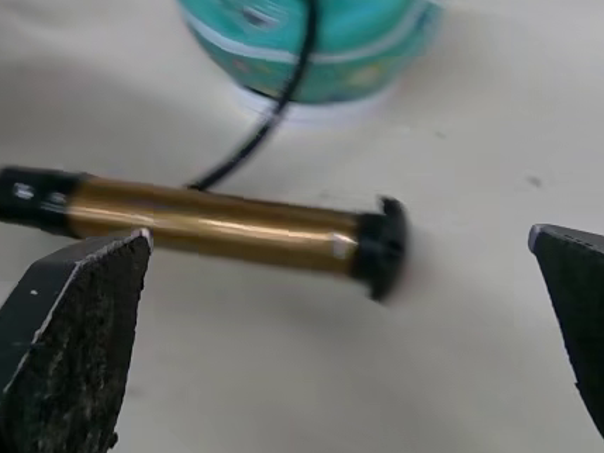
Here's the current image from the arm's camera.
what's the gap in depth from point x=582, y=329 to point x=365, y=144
24.2 centimetres
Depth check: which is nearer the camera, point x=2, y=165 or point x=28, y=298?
Point x=28, y=298
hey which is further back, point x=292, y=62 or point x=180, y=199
Point x=292, y=62
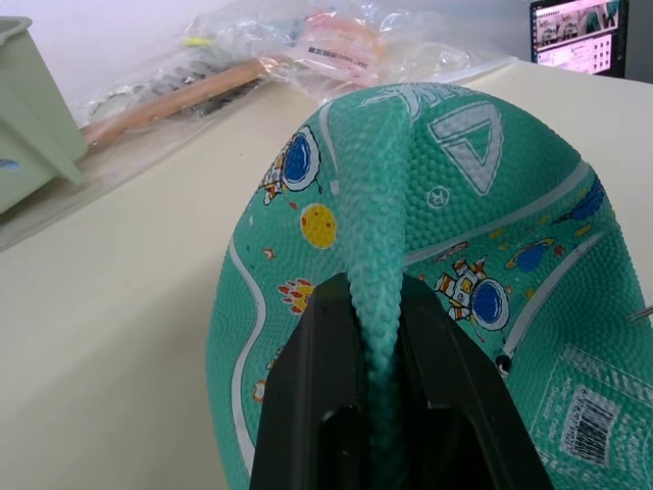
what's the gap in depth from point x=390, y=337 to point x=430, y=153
3.5 centimetres
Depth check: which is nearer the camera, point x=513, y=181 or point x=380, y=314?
Point x=380, y=314
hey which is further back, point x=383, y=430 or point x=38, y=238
Point x=38, y=238
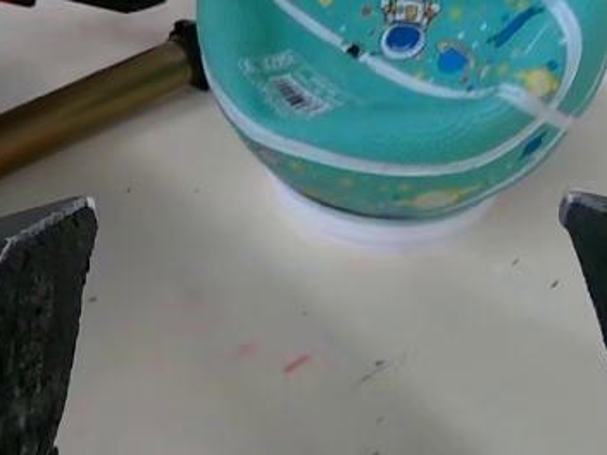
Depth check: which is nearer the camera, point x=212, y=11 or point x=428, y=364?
Point x=428, y=364
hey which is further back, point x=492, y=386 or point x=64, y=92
Point x=64, y=92
